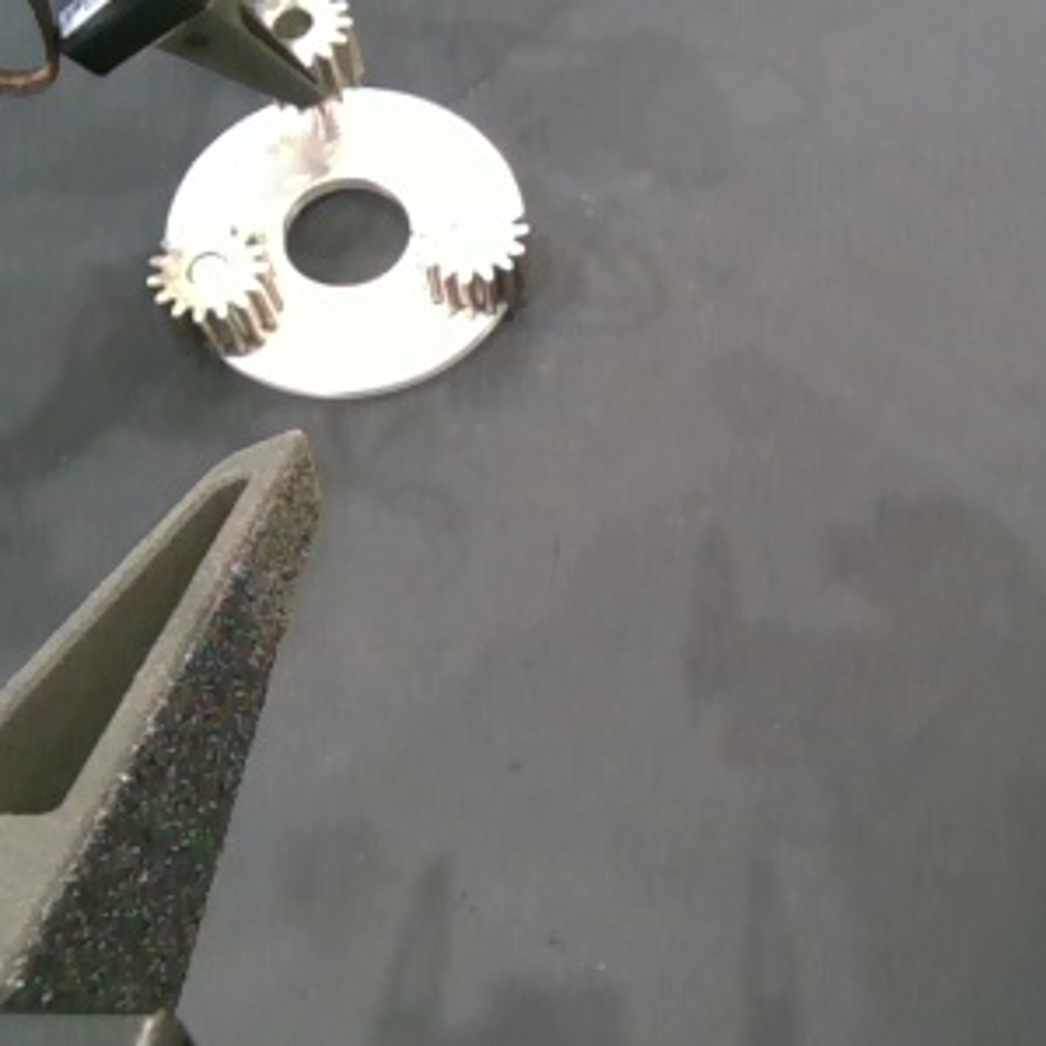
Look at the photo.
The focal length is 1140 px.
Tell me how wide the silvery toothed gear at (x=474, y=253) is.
About 1.4 in

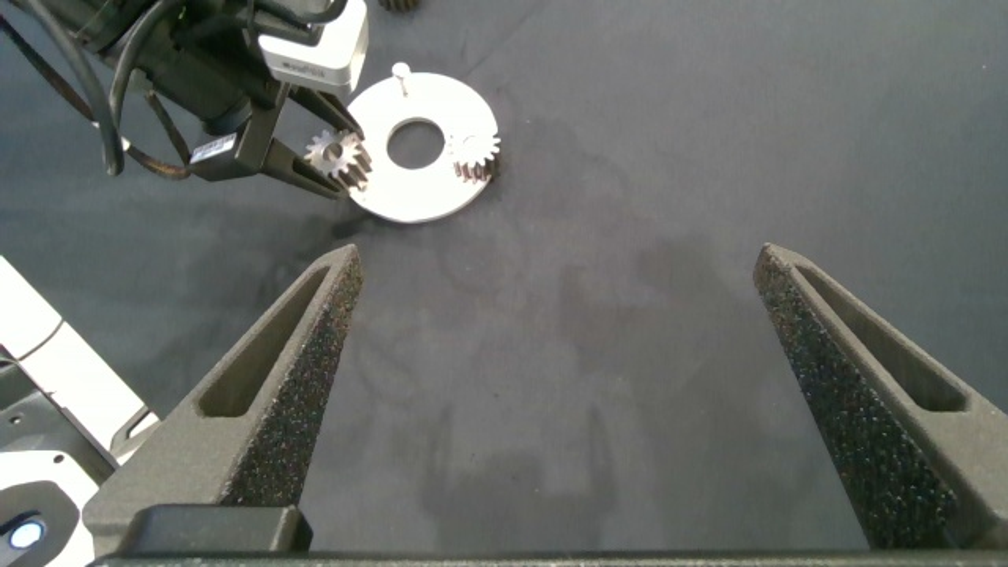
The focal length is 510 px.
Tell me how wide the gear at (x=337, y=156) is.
About 1.7 in

